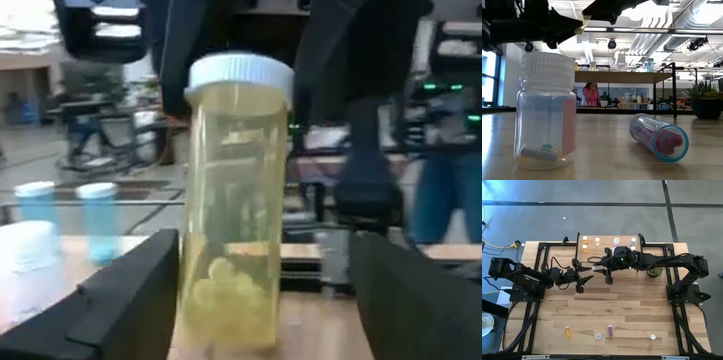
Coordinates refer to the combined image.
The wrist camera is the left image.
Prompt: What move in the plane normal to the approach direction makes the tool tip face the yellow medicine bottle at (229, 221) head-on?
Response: left 11 mm, then up 10 mm

